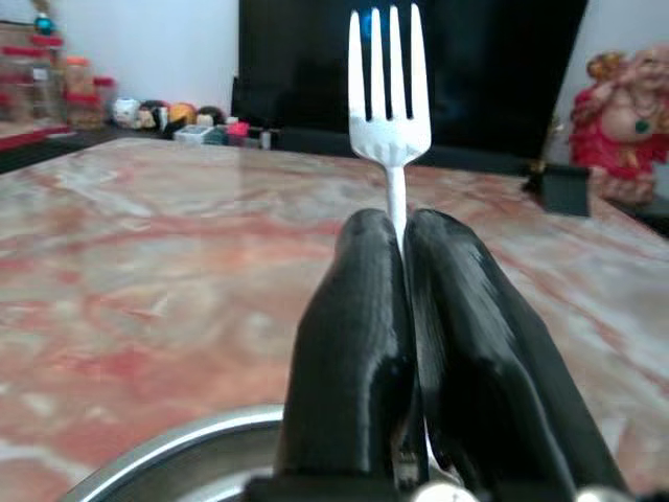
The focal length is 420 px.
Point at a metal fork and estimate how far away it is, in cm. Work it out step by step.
Pixel: (393, 141)
Endpoints: (349, 132), (428, 126)
Span in pixels = sqrt((428 - 349)**2 + (132 - 126)**2) = 79 px
Real span ~ 2.2 cm
Depth = focal length * real span / span in pixels = 420 * 2.2 / 79 = 11.7 cm
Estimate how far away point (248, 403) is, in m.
0.233
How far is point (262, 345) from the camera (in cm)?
27.8
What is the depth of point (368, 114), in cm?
12.5
